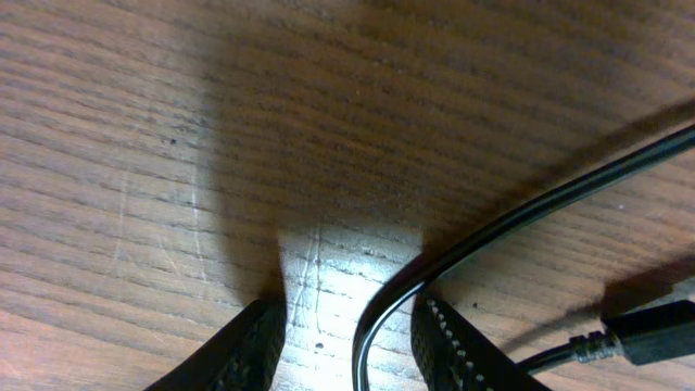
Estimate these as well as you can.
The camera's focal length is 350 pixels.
Camera-to-spot at column 12, row 290 range? Report lengths in mm. Answer: 92 millimetres
Taking depth into account, what's the distance between the spot at column 103, row 39 and the spot at column 256, row 42? Report lengths in mm. Answer: 30 millimetres
is the camera less than 70 millimetres away from the spot at column 392, row 284
(Y/N) Answer: N
Is the spot at column 256, row 42 nearer to the camera than the spot at column 245, row 277, or the other way round? Answer: the spot at column 256, row 42
How far is the spot at column 22, row 175 from the spot at column 245, row 277? Report lengths in mm. Answer: 55 millimetres
camera to the spot at column 102, row 207 distance pls
Report lengths in mm. Answer: 82 millimetres
